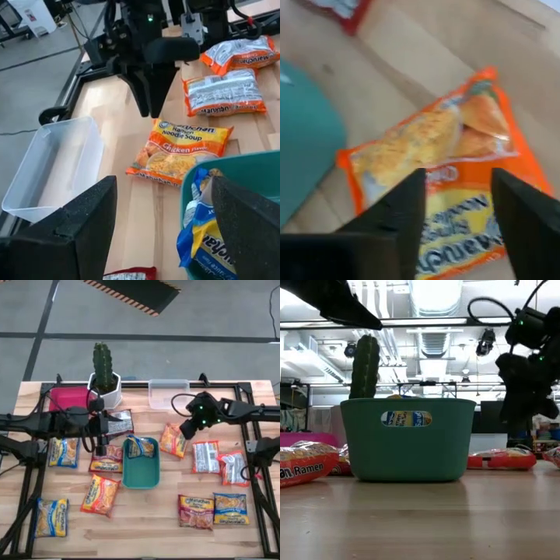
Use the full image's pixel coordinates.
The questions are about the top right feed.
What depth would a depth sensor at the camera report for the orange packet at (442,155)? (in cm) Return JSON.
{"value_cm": 16.8}
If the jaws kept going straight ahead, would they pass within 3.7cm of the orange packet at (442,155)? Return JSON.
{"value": true}
